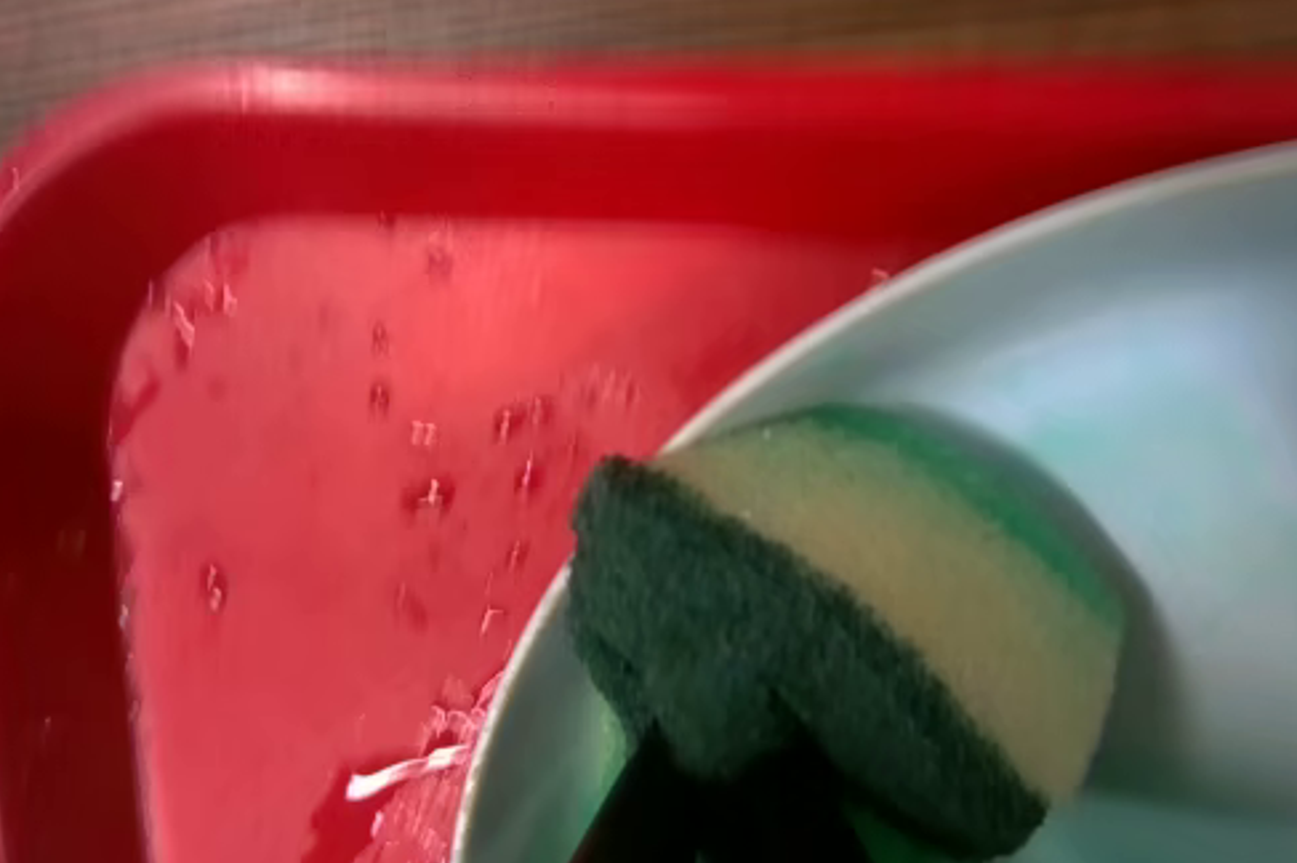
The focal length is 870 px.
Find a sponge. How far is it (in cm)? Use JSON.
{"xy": [842, 592], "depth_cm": 7.7}
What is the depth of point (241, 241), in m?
0.111
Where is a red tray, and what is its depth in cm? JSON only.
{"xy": [334, 291], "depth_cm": 11.0}
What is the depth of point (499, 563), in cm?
11.3
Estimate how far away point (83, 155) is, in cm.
9.8
